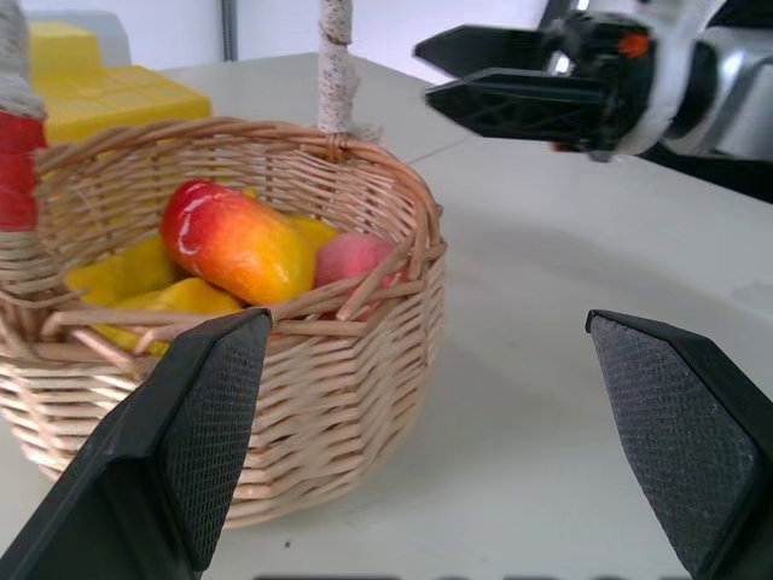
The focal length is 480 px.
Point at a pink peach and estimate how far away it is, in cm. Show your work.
Location: (360, 260)
Endpoints: (317, 264), (388, 243)
Apparent size = sqrt((388 - 317)**2 + (264 - 243)**2) = 74 px
Physical size ~ 3.8 cm
Distance = focal length * physical size / apparent size = 480 * 3.8 / 74 = 24.6 cm
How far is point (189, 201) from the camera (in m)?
0.240
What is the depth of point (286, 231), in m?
0.231
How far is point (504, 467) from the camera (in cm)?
22.4
